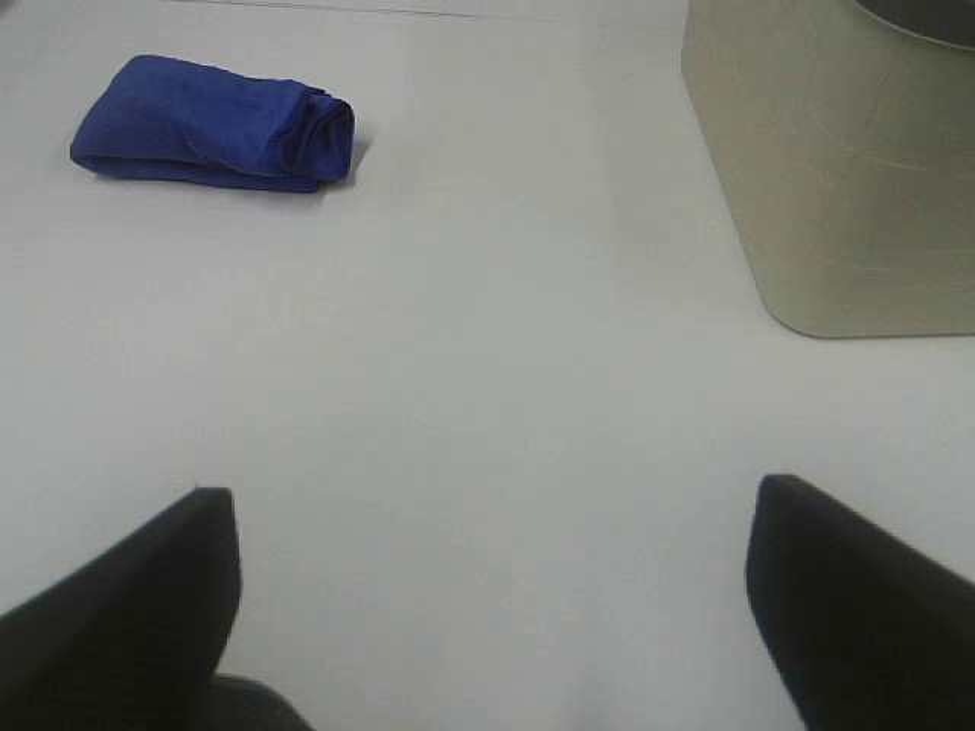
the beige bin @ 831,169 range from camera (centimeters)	35
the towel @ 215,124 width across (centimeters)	8
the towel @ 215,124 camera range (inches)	20
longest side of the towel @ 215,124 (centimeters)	18
